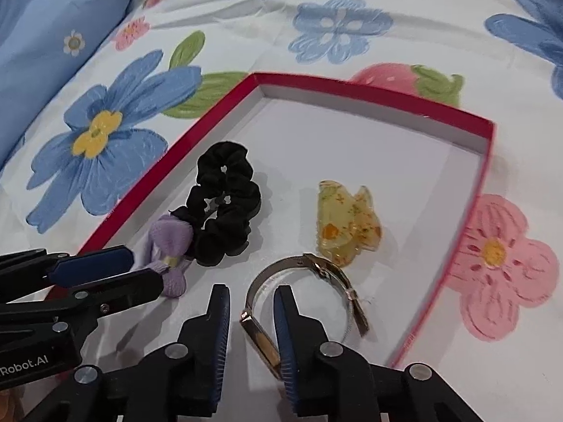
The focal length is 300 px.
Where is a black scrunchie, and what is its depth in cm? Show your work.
Position in the image: (224, 175)
Endpoints: (193, 257), (246, 156)
Size in pixels = sqrt((246 - 193)**2 + (257 - 156)**2) = 114 px
True size ~ 7.4 cm
Distance = focal length * true size / size in pixels = 300 * 7.4 / 114 = 19.5 cm
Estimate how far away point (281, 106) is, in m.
0.247
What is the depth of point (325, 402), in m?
0.064
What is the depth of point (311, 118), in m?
0.225
